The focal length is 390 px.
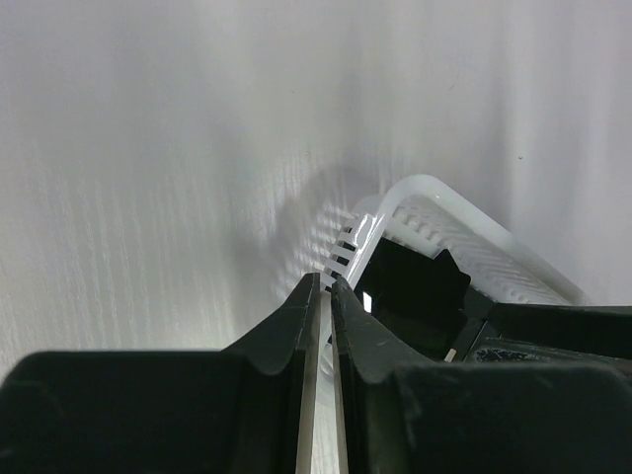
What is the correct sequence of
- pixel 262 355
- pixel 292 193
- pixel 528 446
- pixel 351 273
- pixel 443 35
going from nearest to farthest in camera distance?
pixel 528 446, pixel 262 355, pixel 351 273, pixel 292 193, pixel 443 35

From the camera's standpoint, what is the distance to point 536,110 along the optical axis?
0.24 meters

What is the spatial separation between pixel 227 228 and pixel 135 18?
86mm

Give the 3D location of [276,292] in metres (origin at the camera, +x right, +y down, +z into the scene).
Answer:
(-0.021, 0.026, 0.184)

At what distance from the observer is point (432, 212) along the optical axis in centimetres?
19.1

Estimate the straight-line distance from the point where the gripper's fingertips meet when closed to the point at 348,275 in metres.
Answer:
0.01

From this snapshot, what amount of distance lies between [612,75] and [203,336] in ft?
1.03

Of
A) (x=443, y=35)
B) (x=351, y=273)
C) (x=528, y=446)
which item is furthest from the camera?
(x=443, y=35)

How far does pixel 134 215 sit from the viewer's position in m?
0.15

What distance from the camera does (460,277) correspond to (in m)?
0.21

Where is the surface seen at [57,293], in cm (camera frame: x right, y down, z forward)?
(-10.0, 2.1, 14.5)

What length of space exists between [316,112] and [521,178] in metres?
0.15

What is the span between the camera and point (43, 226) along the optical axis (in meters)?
0.14

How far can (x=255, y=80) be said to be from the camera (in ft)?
0.53

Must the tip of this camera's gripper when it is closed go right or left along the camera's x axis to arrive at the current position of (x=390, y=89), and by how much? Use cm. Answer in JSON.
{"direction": "right", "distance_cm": 3.4}

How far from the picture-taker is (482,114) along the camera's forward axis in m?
0.22

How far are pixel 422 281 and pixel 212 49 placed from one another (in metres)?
0.15

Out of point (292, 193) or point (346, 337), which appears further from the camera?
point (292, 193)

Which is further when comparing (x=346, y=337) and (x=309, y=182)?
(x=309, y=182)

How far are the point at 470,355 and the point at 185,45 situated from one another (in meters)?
0.20

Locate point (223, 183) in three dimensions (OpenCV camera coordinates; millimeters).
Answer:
(-41, -23, 164)

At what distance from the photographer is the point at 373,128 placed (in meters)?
0.19

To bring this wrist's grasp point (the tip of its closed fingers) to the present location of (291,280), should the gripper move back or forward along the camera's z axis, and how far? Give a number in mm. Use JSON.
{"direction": "forward", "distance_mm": 37}

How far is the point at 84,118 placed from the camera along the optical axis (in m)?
0.14

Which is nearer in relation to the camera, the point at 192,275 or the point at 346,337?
the point at 346,337

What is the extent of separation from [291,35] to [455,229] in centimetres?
12.2

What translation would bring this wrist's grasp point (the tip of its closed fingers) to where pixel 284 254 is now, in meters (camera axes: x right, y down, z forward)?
(-0.018, -0.011, 0.033)
